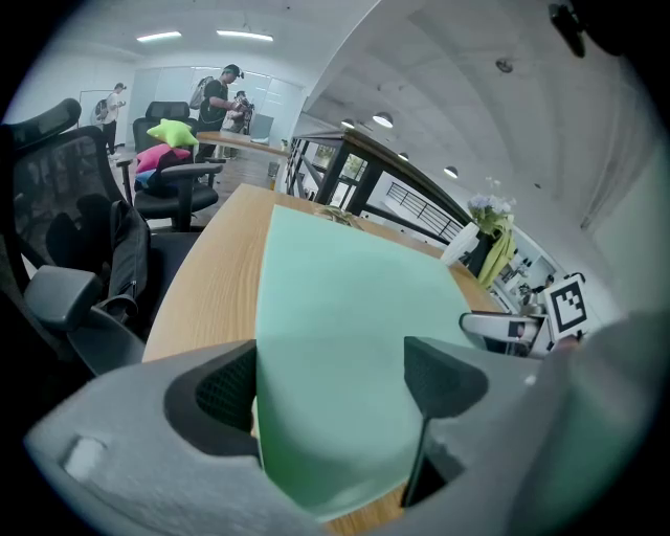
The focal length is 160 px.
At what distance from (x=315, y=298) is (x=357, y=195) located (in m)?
0.593

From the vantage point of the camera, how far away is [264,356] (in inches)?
2.76

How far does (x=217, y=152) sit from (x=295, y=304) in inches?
182.44

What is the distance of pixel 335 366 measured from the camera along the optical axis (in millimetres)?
82

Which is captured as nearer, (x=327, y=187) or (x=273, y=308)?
(x=273, y=308)

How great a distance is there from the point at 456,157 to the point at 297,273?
7856 mm

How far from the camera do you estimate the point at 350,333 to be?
0.097 metres

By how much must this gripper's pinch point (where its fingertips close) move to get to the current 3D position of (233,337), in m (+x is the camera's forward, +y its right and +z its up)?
(0.014, -0.103, -0.016)

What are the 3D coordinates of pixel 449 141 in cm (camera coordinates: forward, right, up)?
(413.1, 412.8, 444.0)

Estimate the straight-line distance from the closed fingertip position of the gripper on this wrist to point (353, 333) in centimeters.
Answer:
1.5

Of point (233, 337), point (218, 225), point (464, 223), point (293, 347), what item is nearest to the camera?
point (293, 347)

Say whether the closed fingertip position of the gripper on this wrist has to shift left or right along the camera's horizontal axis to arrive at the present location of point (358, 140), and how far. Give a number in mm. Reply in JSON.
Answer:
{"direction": "right", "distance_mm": 66}

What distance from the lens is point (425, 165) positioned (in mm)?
6020

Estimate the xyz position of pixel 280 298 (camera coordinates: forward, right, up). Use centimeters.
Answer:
(9.2, -3.4, -2.2)

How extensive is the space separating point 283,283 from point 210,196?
106.2 centimetres

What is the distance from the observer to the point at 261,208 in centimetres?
31.8

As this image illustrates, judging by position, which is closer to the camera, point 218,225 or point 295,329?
point 295,329

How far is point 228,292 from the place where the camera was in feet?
0.504

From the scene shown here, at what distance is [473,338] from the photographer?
0.508 ft

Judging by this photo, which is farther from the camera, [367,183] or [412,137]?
[412,137]

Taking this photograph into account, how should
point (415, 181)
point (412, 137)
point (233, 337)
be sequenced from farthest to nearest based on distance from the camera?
point (412, 137)
point (415, 181)
point (233, 337)

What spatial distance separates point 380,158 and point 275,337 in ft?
2.093

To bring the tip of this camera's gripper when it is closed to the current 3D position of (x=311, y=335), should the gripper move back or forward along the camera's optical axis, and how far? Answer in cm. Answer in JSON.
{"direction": "back", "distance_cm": 2.3}

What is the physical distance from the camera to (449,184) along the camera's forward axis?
214.71 inches

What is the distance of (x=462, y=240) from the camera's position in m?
0.542

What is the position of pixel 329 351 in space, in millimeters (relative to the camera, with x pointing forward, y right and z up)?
(86, -4, -52)

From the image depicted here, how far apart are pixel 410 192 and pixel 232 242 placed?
28.459 ft
